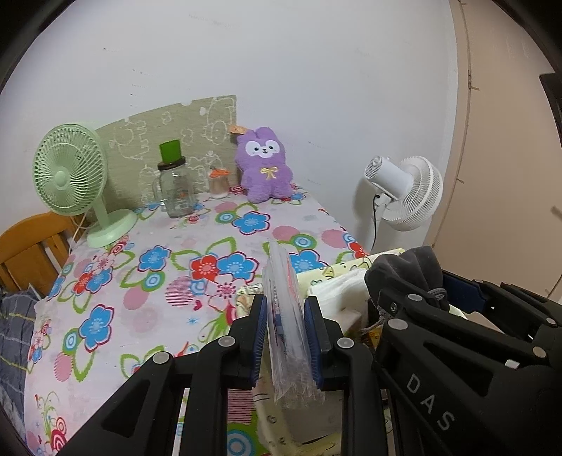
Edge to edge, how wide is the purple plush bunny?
118 mm
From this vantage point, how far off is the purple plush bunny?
519 mm
